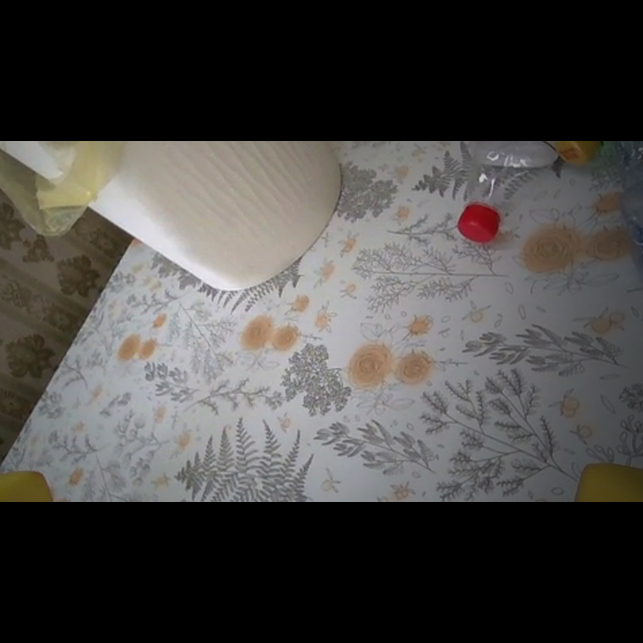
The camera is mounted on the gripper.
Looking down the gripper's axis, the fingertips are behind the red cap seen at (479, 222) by 13.1 inches.
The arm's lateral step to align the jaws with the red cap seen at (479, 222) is 5.5 inches to the right.
